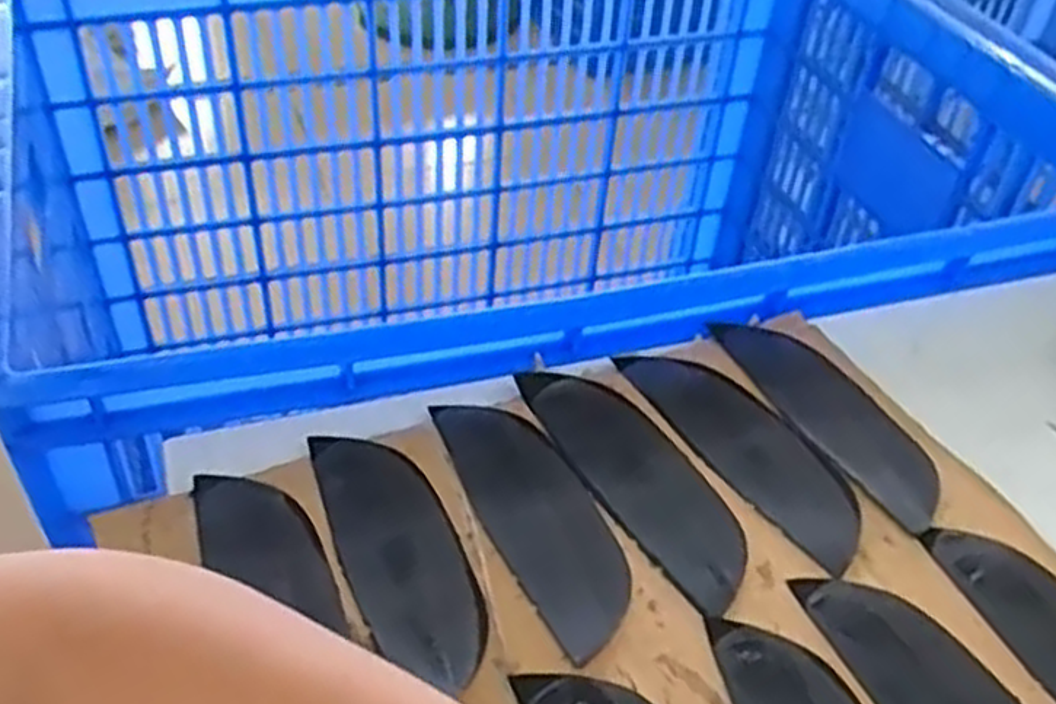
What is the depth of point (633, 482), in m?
0.433
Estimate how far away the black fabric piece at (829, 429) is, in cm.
47.0
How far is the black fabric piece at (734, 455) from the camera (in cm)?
45.2
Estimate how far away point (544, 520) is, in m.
0.417
